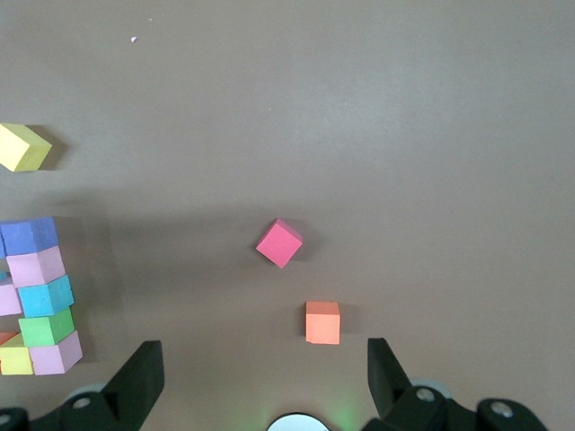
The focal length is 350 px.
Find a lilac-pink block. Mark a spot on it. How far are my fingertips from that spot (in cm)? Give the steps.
Where the fingertips would meet: at (266, 343), depth ≈ 16.4 cm
Lilac-pink block: at (39, 268), depth ≈ 63.7 cm
Forward = object depth - fingertip depth = 63.7 - 16.4 = 47.3 cm
Right of the fingertips ≈ -45.2 cm
Down from the fingertips ≈ 3.7 cm
Total distance = √(forward² + right² + down²) = √(47.3² + (-45.2)² + 3.7²) = 65.5 cm
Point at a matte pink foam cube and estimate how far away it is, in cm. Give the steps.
Location: (280, 242)
Edges: (268, 257), (291, 228)
Size in the image = √((291 - 268)² + (257 - 228)²) = 37 px
Actual size ≈ 6.8 cm
Depth = focal length · actual size / size in the image = 350 · 6.8 / 37 = 64.3 cm
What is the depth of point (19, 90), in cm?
64.1
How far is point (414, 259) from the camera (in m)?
0.67
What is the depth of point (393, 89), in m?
0.62
